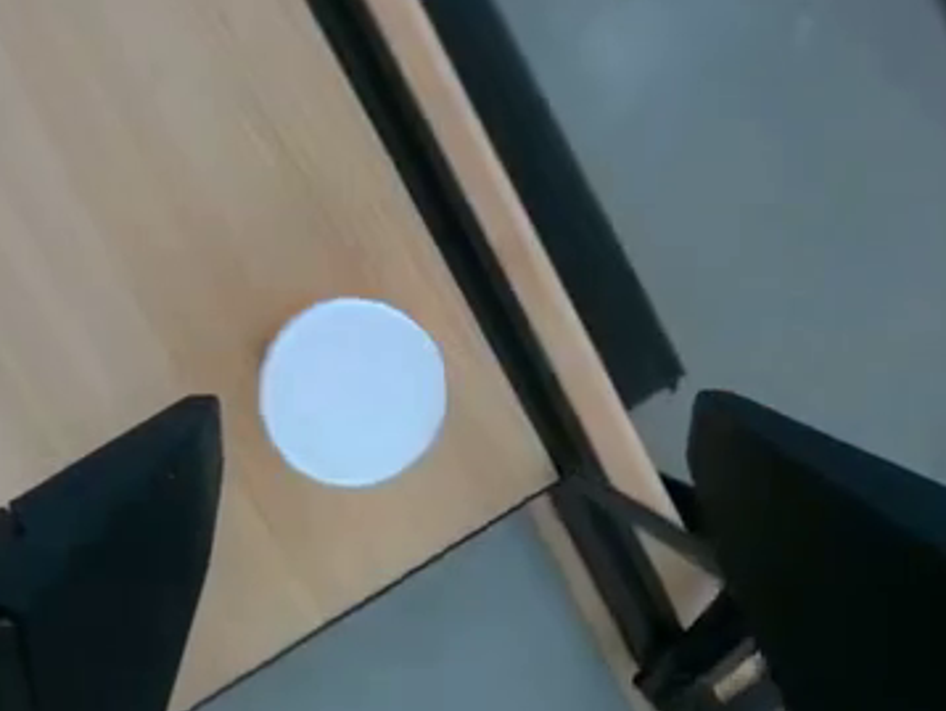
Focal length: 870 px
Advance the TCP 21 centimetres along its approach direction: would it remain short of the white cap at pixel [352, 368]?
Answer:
No.
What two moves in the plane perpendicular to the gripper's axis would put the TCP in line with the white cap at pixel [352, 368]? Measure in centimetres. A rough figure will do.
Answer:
2 centimetres to the left, 3 centimetres down.
